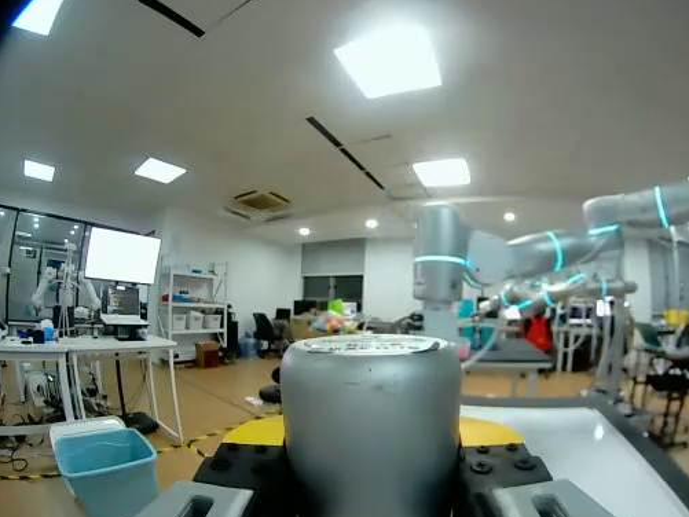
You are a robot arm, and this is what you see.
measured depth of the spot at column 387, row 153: 2946 mm
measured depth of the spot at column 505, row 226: 4458 mm
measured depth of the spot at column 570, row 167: 2463 mm
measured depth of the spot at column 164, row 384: 2750 mm
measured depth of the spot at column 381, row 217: 4783 mm
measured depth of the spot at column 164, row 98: 1879 mm
